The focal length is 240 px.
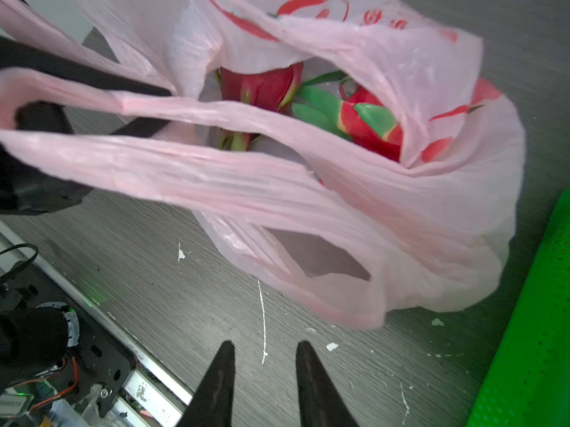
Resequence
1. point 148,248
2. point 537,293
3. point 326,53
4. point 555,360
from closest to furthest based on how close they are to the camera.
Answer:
point 326,53 → point 555,360 → point 537,293 → point 148,248

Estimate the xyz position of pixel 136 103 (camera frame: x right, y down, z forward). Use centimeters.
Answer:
(-7.1, -4.9, 11.1)

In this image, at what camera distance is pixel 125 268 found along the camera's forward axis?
10.98 inches

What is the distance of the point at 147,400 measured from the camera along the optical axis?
0.24 m

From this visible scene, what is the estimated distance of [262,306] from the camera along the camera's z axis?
25.9 centimetres

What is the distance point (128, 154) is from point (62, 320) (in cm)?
27.9

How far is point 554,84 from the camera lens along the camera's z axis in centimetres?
28.5

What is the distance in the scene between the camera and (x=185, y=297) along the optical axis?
0.27 metres

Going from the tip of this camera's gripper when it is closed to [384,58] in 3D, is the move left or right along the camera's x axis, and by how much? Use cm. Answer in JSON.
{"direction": "right", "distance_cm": 5.2}

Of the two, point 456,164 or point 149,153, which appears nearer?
point 149,153

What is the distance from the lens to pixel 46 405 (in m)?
0.24

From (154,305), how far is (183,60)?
9.49 inches

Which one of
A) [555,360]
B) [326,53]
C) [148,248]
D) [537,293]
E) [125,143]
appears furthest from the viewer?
[148,248]

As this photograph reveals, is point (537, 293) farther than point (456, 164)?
Yes

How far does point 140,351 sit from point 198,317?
0.240ft

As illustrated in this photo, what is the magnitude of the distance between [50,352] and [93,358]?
0.130 feet

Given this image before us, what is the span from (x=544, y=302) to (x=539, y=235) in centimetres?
8.7

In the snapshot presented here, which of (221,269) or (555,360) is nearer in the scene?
(555,360)

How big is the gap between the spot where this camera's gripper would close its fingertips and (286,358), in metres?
0.17

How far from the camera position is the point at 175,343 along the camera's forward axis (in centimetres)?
25.7

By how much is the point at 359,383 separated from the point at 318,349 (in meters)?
0.05

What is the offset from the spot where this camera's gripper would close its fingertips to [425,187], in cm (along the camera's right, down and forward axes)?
(7.5, -6.3, 3.0)

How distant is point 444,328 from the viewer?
24.2 centimetres

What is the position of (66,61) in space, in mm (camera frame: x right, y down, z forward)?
(-96, -63, 100)

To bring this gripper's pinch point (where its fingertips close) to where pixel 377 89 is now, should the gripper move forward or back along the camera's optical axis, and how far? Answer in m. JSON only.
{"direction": "forward", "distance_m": 0.027}

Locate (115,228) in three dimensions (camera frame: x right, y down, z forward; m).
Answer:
(-0.216, 0.017, 0.291)

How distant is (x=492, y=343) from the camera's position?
0.775 ft
